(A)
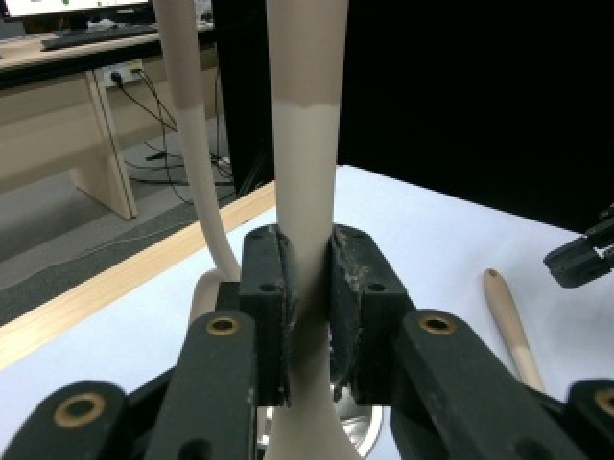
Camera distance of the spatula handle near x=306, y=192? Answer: 9.2 cm
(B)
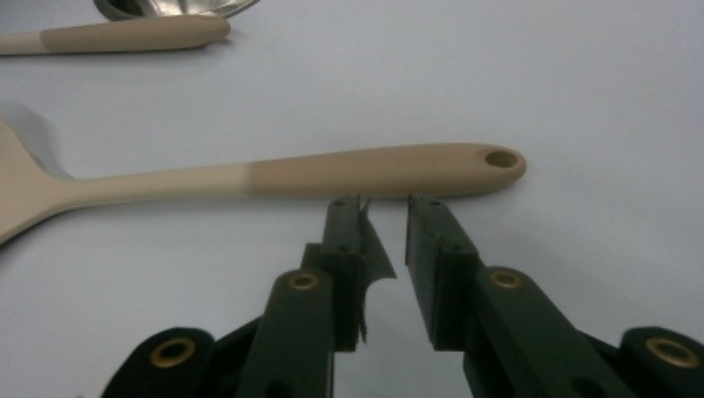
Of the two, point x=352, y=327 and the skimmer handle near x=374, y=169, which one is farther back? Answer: the skimmer handle near x=374, y=169
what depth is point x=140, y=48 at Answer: 22.1 cm
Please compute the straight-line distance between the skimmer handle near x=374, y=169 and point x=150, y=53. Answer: 17.1 cm
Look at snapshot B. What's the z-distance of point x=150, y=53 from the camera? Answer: 22.5 cm
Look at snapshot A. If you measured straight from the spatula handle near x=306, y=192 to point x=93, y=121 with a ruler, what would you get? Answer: 161.9 cm
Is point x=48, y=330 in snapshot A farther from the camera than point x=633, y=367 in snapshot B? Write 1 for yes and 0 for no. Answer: 1
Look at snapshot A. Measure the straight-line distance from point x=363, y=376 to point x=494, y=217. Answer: 59.8 cm
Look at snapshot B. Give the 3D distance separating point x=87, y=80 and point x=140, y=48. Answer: 3.8 cm
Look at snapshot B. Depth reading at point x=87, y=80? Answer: 22.1 cm
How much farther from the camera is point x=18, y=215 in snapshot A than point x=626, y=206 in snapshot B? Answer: 160.4 cm
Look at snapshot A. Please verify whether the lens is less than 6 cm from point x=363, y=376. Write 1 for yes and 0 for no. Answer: 0
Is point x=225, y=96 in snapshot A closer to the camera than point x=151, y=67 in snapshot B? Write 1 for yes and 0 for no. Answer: 0
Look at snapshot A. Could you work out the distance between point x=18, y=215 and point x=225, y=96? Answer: 114.3 cm
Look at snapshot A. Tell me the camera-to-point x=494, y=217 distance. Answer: 62.0 cm
